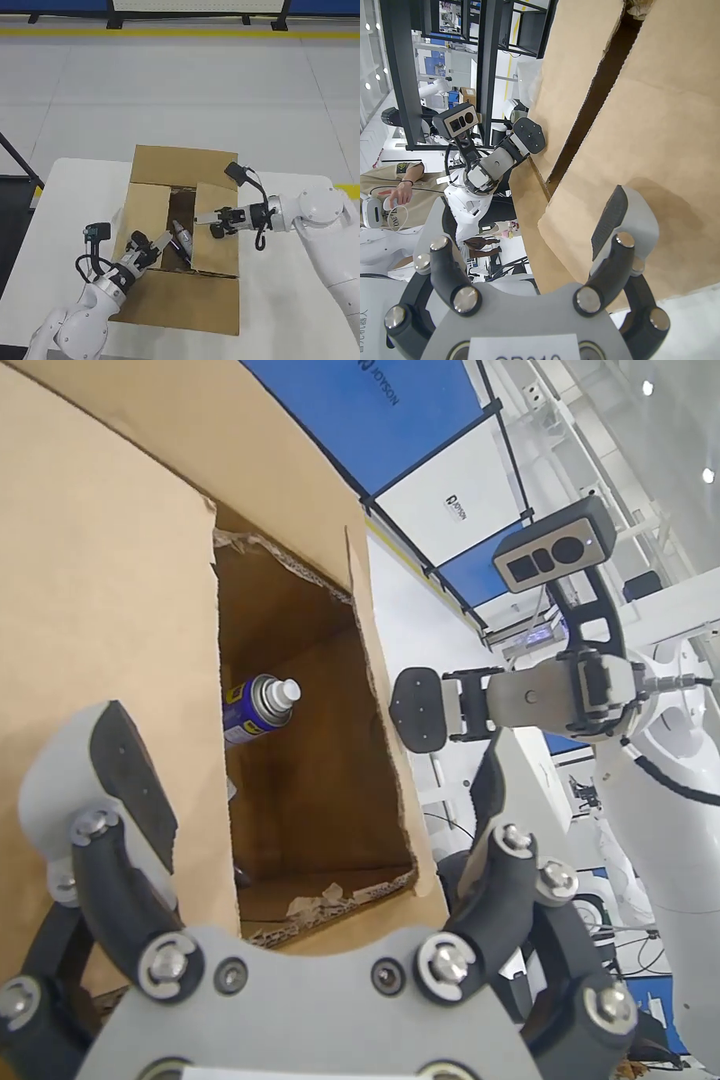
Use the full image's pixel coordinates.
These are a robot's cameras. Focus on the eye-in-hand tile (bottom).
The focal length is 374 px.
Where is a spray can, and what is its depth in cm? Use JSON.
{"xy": [258, 708], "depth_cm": 28.2}
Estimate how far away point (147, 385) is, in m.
0.186
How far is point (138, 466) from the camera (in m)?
0.172
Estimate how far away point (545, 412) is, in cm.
456.7
